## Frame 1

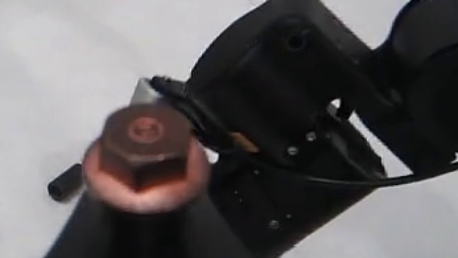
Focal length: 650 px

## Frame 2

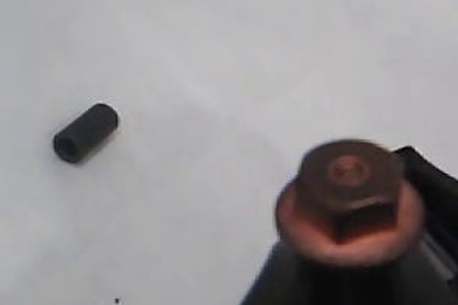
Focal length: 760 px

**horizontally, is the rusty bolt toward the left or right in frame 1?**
left

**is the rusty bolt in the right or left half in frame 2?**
right

